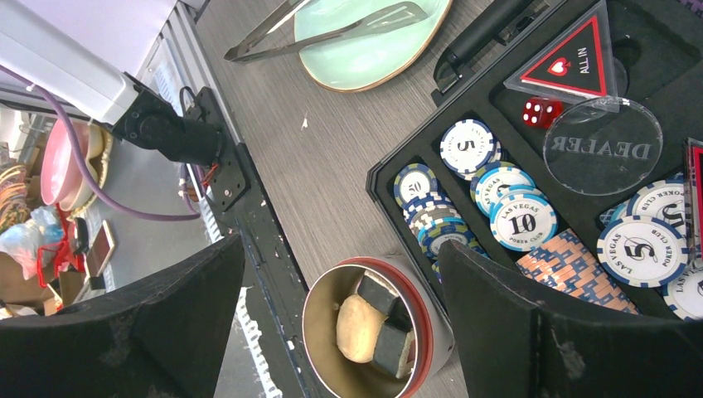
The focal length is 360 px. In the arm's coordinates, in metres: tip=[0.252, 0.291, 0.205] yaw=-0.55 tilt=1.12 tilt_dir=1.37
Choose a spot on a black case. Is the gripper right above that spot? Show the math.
Black case: pixel (655, 28)
Where the gripper would land: (474, 249)
Error right in the image: about 0.125 m
Error up in the image: about 0.126 m
Image right, in the arm's axes = (cos(yaw), sin(yaw)) = (cos(-0.55), sin(-0.55)) = (0.853, -0.523)
Image up, in the arm's axes = (-sin(yaw), cos(yaw)) = (0.523, 0.853)
Move = error right * image right + error up * image up = 0.125 * (0.853, -0.523) + 0.126 * (0.523, 0.853) = (0.173, 0.042) m
New position = tip + move = (0.252, 0.291) + (0.173, 0.042) = (0.425, 0.333) m
Length of the move = sqrt(0.173^2 + 0.042^2) = 0.178 m
Lined up (within 0.02 m)? 0.178 >= 0.02, so no
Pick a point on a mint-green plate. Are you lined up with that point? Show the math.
Mint-green plate: pixel (352, 64)
Where the gripper would land: (474, 249)
Error right in the image: about -0.111 m
Error up in the image: about 0.194 m
Image right, in the arm's axes = (cos(yaw), sin(yaw)) = (cos(-0.55), sin(-0.55)) = (0.853, -0.523)
Image up, in the arm's axes = (-sin(yaw), cos(yaw)) = (0.523, 0.853)
Move = error right * image right + error up * image up = -0.111 * (0.853, -0.523) + 0.194 * (0.523, 0.853) = (0.007, 0.224) m
New position = tip + move = (0.252, 0.291) + (0.007, 0.224) = (0.259, 0.515) m
Length of the move = sqrt(0.007^2 + 0.224^2) = 0.224 m
Lined up (within 0.02 m)? 0.224 >= 0.02, so no
